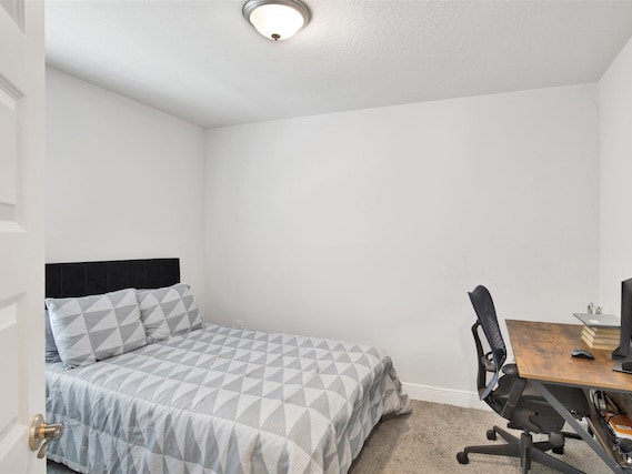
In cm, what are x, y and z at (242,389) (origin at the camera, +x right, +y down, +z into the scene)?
(-40, 83, 201)

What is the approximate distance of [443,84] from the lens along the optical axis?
2691 mm

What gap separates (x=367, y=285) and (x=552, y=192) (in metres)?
1.61

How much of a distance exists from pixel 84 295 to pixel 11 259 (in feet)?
7.83

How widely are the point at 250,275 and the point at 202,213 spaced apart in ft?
2.89

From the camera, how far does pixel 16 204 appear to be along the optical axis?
698mm

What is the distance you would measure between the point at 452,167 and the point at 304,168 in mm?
1332

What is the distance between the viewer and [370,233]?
10.6 ft

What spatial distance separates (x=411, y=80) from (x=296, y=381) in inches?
86.1

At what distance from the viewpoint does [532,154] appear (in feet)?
9.01

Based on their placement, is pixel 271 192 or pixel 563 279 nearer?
pixel 563 279

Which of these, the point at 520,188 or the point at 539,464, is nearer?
the point at 539,464

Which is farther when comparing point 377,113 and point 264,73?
point 377,113

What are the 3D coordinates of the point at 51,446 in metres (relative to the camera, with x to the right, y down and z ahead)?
(-1.55, 1.23, 2.16)

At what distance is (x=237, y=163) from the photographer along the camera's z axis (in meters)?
3.81

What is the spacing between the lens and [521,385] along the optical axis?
1836mm

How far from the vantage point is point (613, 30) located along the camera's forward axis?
1.96 m

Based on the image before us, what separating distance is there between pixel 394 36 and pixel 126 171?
2385 millimetres

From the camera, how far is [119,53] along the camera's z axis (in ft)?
7.56

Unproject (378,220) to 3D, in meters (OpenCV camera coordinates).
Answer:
(0.55, -0.15, 3.20)

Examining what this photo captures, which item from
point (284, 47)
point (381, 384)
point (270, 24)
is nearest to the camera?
point (270, 24)

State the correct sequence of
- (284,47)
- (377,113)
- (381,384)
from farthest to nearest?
(377,113) → (381,384) → (284,47)

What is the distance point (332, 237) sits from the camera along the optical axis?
11.1 ft
